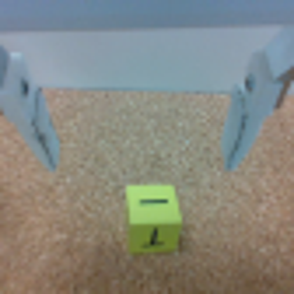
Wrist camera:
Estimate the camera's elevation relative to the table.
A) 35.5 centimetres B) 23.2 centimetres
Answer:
B)
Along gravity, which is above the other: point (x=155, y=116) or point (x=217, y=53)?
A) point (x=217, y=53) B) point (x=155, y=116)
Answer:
A)
